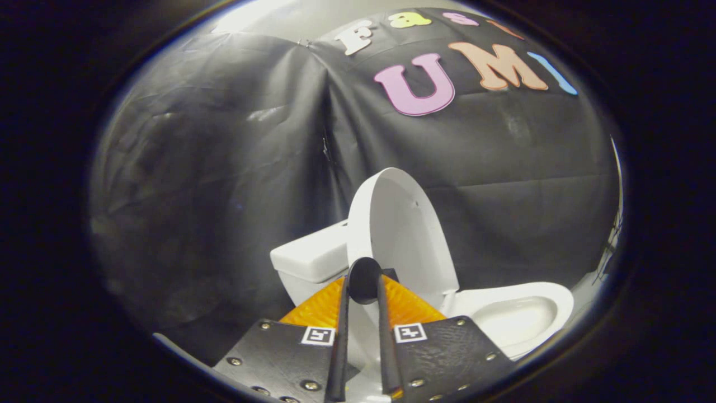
- Give me the depth of the surface at x=493, y=107. Roughly is fine.
- 431 millimetres
- Of the surface at x=443, y=160 and the surface at x=238, y=204, which lies nearer to the camera?
- the surface at x=238, y=204
- What's the 3D distance the surface at x=443, y=160 to the surface at x=246, y=167? Roughly is fine.
- 669 millimetres
- Which is more close to camera, the surface at x=246, y=167 or the surface at x=459, y=155?
- the surface at x=246, y=167
- Verify: the surface at x=483, y=280 has smaller depth from the camera than the surface at x=345, y=101. Answer yes or no.
- yes
